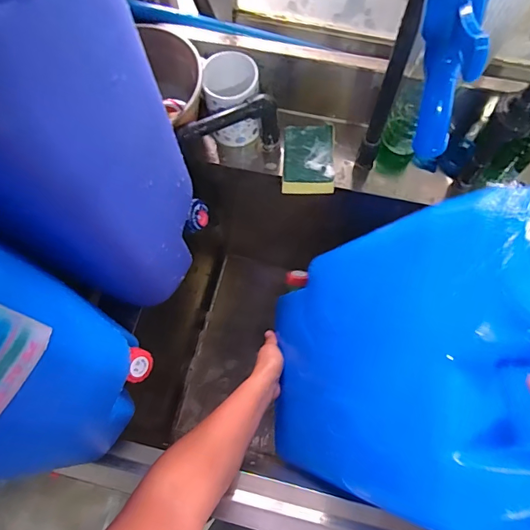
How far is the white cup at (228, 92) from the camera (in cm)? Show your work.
Edges: (231, 50), (231, 147)
Actual span ≈ 14.3 cm
Apparent span = 147 - 50 = 97 px
Focal length ≈ 400 px
Distance = focal length * actual span / apparent span = 400 * 14.3 / 97 = 59.0 cm
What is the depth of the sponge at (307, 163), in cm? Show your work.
Edges: (308, 125), (308, 195)
Actual span ≈ 10.4 cm
Apparent span = 195 - 125 = 70 px
Distance = focal length * actual span / apparent span = 400 * 10.4 / 70 = 59.4 cm
